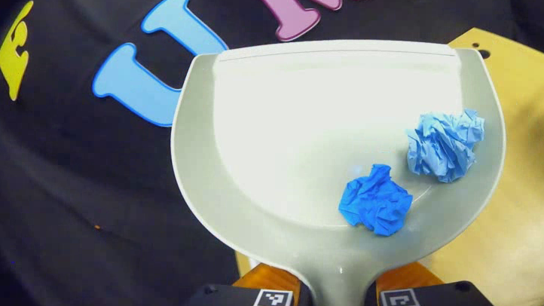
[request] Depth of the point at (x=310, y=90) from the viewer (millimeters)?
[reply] The camera is 135 millimeters from the point at (x=310, y=90).
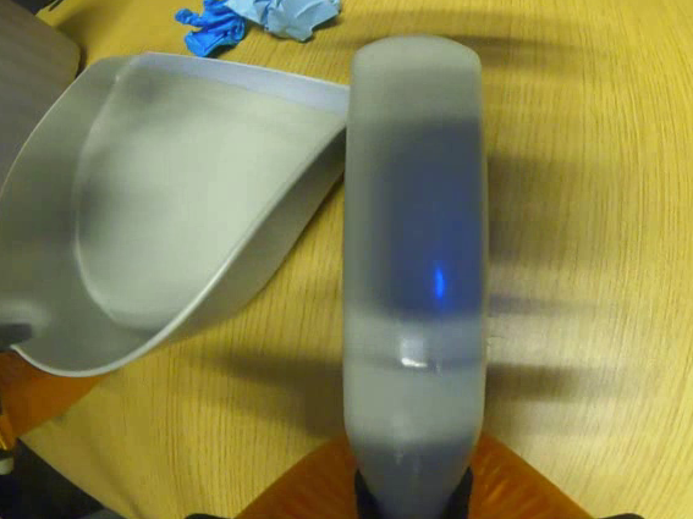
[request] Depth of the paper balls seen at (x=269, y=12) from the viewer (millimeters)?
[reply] The camera is 154 millimeters from the paper balls seen at (x=269, y=12).
